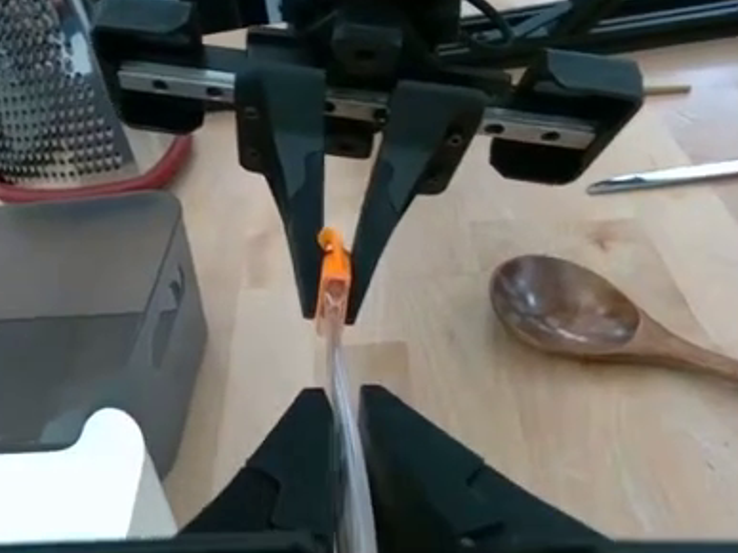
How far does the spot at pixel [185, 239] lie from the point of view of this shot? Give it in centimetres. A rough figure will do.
29
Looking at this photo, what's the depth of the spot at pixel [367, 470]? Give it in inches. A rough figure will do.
4
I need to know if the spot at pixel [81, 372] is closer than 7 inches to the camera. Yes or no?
no
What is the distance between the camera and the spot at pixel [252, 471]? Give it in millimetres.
71
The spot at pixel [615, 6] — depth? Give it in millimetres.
506
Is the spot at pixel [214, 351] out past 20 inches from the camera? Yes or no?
no
